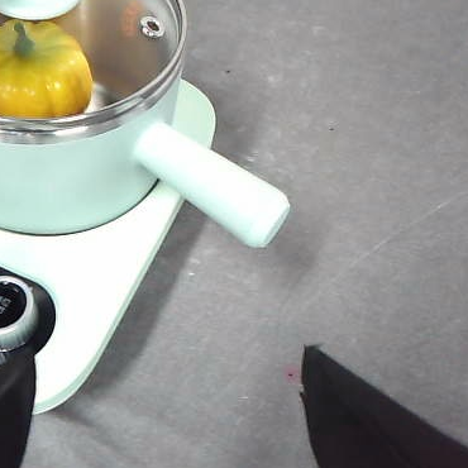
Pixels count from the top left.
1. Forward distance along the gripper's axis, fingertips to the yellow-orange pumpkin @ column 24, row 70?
238 mm
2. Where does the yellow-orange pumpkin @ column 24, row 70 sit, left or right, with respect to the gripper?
Left
